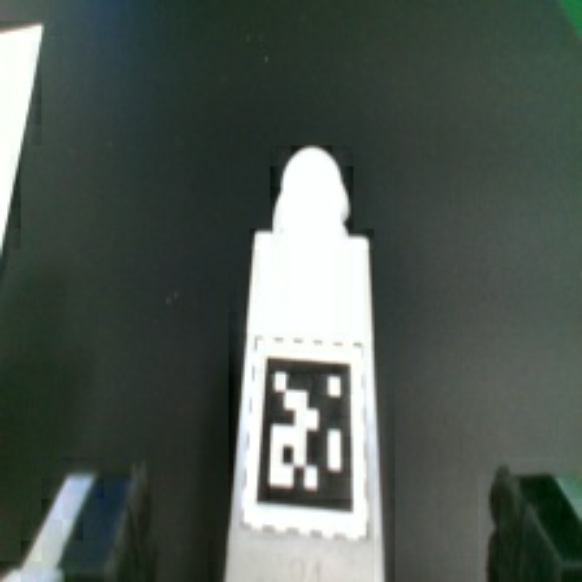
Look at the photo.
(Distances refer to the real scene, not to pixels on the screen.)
how far away is the point at x=440, y=435 from the point at x=500, y=61
Reply in plain English.
115 mm or so.
From the camera, how far is the point at x=536, y=468? Reply in plain English.
Approximately 119 mm.
Which of the point at x=500, y=61 and the point at x=146, y=414 is at the greater distance from the camera? Reply in plain English.
Farther: the point at x=500, y=61
Figure out the depth difference between the point at x=216, y=287 and the closer point at x=164, y=474
Reply in plain English.
24 mm more distance.
Note to self: check how much farther the point at x=240, y=276 is from the camera than the point at x=440, y=435. Reply in plain English.
Roughly 22 mm farther from the camera.
I need the actual distance from the point at x=216, y=287 to the point at x=146, y=414, not the on-screen one. Reply in plain English.
Around 33 mm.
